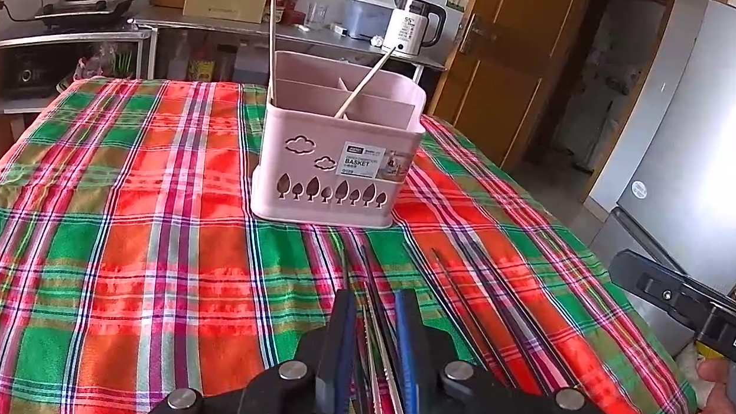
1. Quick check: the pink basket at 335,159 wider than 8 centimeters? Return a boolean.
true
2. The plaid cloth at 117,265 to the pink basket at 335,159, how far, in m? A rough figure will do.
0.21 meters
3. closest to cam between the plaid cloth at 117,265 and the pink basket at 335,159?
the plaid cloth
